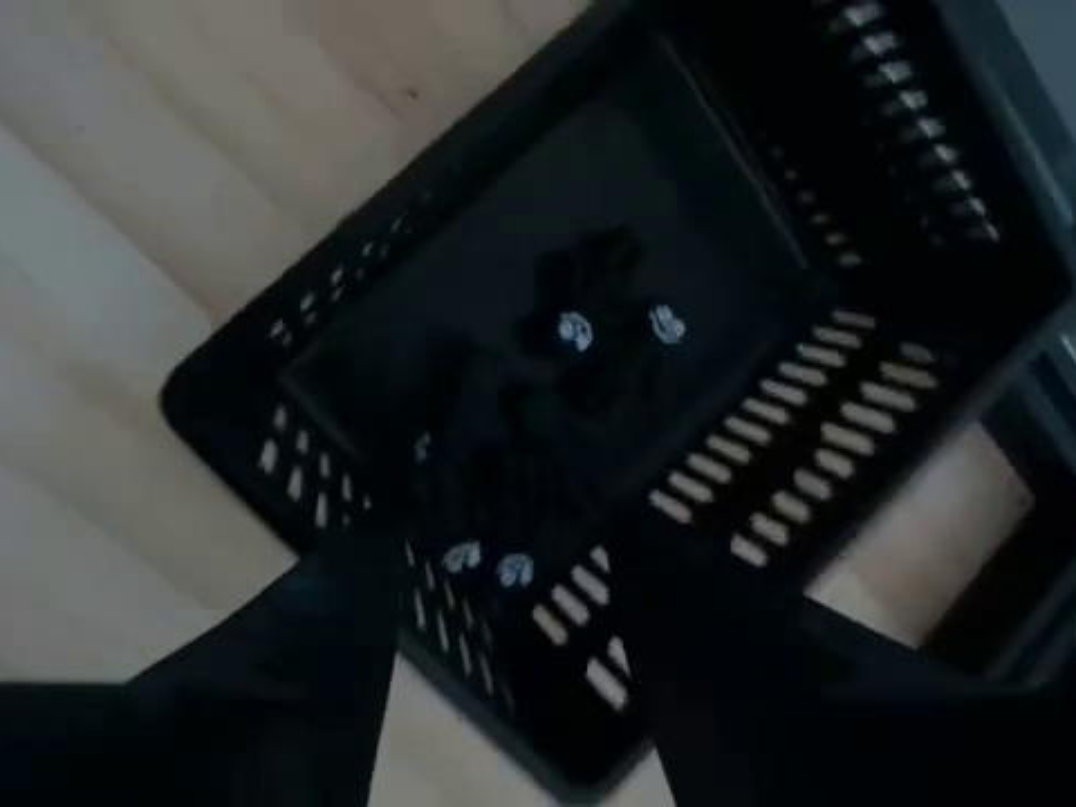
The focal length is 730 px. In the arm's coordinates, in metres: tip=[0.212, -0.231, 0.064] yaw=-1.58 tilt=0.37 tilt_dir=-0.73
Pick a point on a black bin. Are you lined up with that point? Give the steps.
Black bin: at (763, 133)
Spot straight below the gripper: (412, 462)
Offset right in the image ≈ 0.089 m
Offset up in the image ≈ 0.081 m
Image right, in the arm's axes = (cos(yaw), sin(yaw)) = (cos(-1.58), sin(-1.58)) = (-0.009, -1.000)
Image up, in the arm's axes = (-sin(yaw), cos(yaw)) = (1.000, -0.009)
Move = offset right · image right + offset up · image up = 0.089 · (-0.009, -1.000) + 0.081 · (1.000, -0.009) = (0.080, -0.090) m
New position = tip + move = (0.212, -0.231) + (0.080, -0.090) = (0.292, -0.321) m
Distance to move = √(0.080² + (-0.090)²) = 0.120 m
Lined up (within 0.02 m)? 0.120 ≥ 0.02, so no
